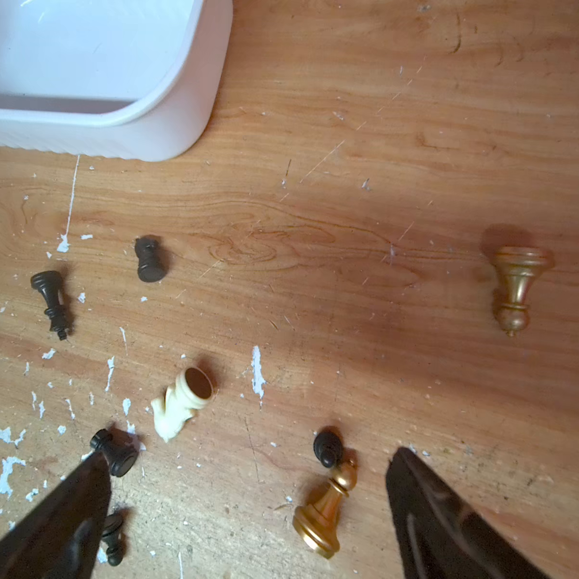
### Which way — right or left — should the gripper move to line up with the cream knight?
left

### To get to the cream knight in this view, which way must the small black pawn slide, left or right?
left

